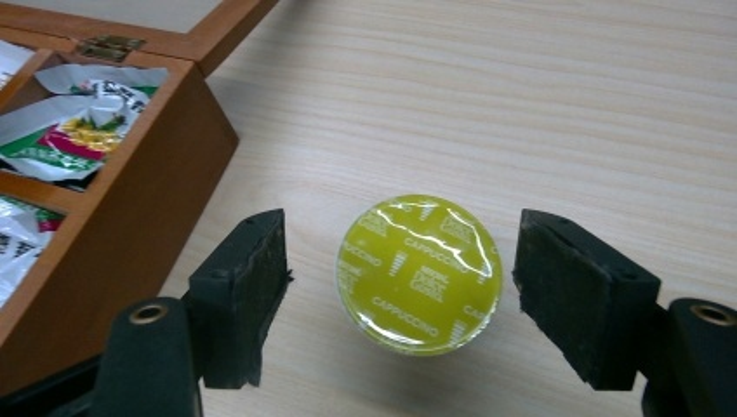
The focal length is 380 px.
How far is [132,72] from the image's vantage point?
0.15m

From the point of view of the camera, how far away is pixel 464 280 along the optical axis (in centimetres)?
11.7

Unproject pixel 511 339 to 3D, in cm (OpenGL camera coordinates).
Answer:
(5.4, -4.9, -14.1)

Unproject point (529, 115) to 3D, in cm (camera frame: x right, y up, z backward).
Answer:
(8.1, 4.6, -18.9)

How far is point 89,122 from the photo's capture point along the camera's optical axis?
0.14 metres

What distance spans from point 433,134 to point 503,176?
3.9cm

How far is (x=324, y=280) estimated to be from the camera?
15.9 centimetres

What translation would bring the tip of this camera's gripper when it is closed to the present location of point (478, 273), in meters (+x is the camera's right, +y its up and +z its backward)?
(0.026, -0.014, -0.005)

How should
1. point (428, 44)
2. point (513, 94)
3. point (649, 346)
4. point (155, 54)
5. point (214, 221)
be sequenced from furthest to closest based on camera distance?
point (428, 44), point (513, 94), point (214, 221), point (155, 54), point (649, 346)

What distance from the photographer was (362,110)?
0.20m

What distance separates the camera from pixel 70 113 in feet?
0.52

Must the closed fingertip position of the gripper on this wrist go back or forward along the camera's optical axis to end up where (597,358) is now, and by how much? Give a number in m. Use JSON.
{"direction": "back", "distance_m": 0.048}

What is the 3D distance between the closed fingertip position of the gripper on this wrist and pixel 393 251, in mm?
14

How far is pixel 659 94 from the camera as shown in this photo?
189 mm

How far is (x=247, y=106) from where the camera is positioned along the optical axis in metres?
0.20

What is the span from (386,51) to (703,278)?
7.17 inches

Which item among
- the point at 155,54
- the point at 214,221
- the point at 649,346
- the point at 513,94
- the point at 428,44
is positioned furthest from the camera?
the point at 428,44

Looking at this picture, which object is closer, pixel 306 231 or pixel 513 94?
pixel 306 231

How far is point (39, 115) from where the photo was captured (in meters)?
0.15

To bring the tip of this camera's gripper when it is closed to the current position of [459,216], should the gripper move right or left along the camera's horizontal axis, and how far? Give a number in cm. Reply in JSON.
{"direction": "right", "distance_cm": 2.2}

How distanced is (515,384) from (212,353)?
0.362 ft

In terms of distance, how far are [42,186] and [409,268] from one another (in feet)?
0.40

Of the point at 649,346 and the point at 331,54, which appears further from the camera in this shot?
the point at 331,54

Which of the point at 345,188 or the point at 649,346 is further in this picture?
the point at 345,188

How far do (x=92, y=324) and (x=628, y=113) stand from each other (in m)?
0.25

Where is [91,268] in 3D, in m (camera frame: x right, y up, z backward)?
(-0.091, -0.020, -0.123)

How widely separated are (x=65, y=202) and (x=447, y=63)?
0.604 feet
